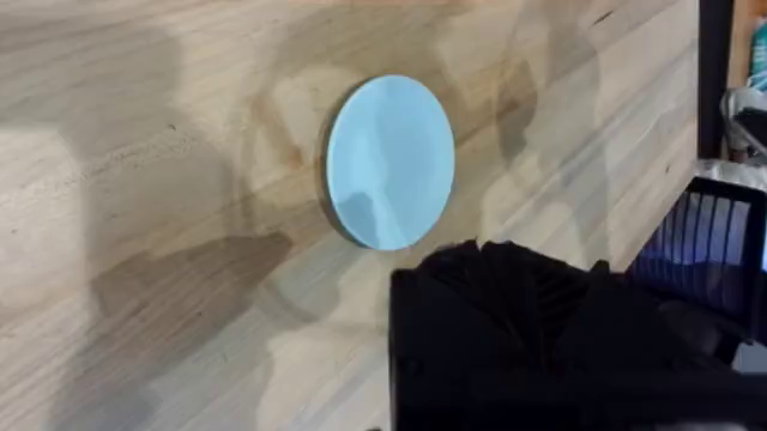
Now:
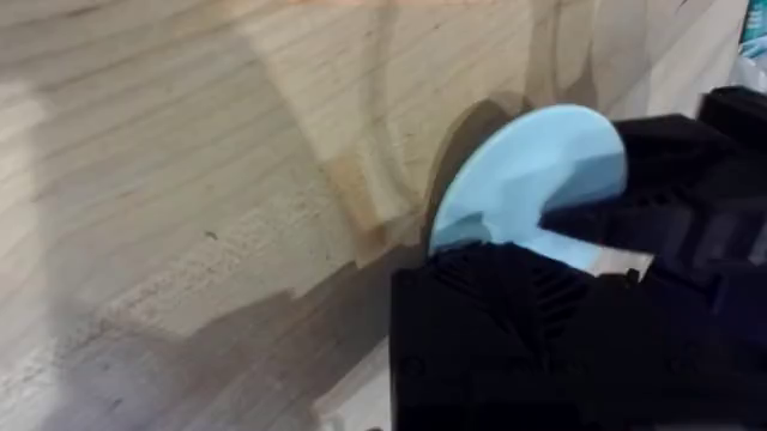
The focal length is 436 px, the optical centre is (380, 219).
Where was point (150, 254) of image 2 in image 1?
[135, 129]
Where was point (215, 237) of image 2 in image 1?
[174, 129]
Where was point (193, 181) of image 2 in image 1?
[160, 92]
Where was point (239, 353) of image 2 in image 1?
[192, 210]
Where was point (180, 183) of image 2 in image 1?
[153, 92]
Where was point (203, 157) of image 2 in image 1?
[166, 79]
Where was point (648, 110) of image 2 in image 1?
[578, 108]
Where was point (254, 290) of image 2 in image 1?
[201, 170]
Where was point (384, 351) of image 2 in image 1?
[310, 248]
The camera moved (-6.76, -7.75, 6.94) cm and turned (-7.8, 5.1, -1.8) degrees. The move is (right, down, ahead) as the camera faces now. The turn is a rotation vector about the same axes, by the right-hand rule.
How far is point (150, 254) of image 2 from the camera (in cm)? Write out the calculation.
In image 1: (135, 129)
Lens distortion: small
With the camera's turn undone = (135, 129) rotated by (7.8, -5.1, 1.8) degrees = (74, 48)
Parallax in y = 48 - 254 = -206 px
Pixels from centre = 48 - 219 = -171 px
Depth = (focal length × move down - pixels from centre × move ahead) / parallax = (436 × (-7.75) - (-171) × 6.94) / (-206) = (-3379 - (-1186.74)) / (-206) = -2192.26 / (-206) = 10.6 cm
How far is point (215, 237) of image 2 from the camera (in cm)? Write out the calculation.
In image 1: (174, 129)
Lens distortion: small
With the camera's turn undone = (174, 129) rotated by (7.8, -5.1, 1.8) degrees = (119, 51)
Parallax in y = 51 - 237 = -186 px
Pixels from centre = 51 - 219 = -168 px
Depth = (focal length × move down - pixels from centre × move ahead) / parallax = (436 × (-7.75) - (-168) × 6.94) / (-186) = (-3379 - (-1165.92)) / (-186) = -2213.08 / (-186) = 11.9 cm
